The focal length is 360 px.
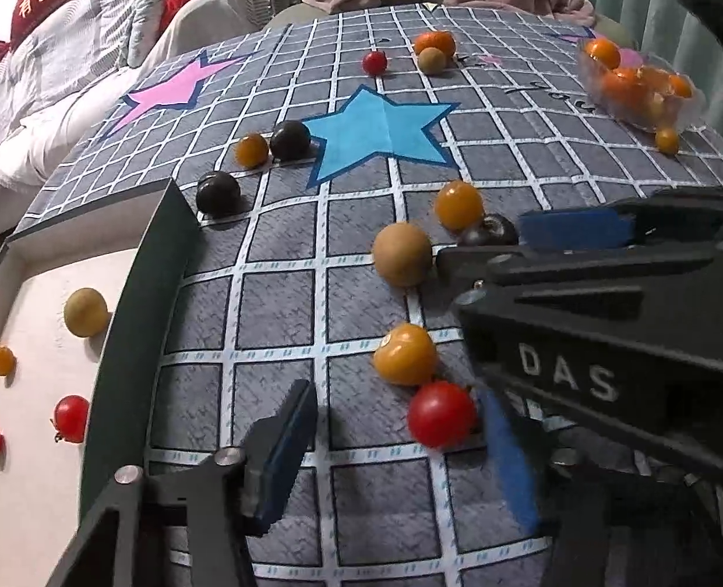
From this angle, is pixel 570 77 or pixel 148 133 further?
pixel 148 133

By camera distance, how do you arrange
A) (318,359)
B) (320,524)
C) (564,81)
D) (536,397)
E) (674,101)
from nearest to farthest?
(536,397), (320,524), (318,359), (674,101), (564,81)

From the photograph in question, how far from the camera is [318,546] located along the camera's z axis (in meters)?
0.099

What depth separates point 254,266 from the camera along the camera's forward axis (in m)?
0.166

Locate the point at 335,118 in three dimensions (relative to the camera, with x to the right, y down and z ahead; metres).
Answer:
(-0.021, -0.126, 0.239)

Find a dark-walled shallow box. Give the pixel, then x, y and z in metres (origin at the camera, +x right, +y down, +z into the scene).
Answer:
[120, 315], at (-0.099, 0.009, 0.123)

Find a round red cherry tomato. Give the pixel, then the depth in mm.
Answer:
(442, 414), 104 mm

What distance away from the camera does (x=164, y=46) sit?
0.670 m

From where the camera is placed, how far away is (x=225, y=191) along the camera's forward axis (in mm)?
185

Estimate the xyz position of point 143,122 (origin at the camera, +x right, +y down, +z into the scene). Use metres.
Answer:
(-0.247, -0.186, 0.312)

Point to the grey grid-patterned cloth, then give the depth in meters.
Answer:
[278, 304], 0.154 meters

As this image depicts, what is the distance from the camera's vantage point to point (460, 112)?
22.7 cm

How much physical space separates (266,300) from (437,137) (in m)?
0.148

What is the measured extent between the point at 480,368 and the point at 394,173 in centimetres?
14.9

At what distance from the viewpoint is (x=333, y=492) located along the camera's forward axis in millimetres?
110

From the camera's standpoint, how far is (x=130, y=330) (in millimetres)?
128

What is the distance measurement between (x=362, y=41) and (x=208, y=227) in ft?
1.015

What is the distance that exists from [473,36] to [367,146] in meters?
0.275

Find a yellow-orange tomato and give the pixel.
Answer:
[406, 354]

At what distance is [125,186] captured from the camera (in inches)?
9.42

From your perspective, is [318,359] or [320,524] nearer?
[320,524]
